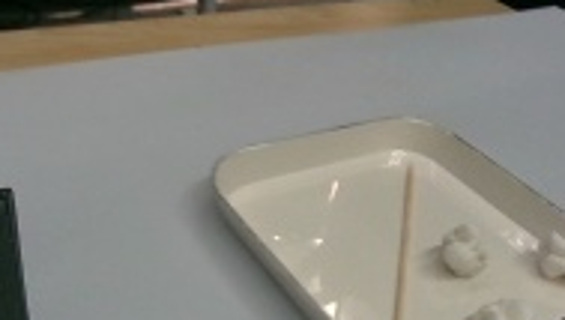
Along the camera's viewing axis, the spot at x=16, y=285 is 8.5 centimeters out.
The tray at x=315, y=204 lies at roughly 31.9 centimeters from the camera.
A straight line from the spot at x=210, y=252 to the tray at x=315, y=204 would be 6.3 centimeters long.
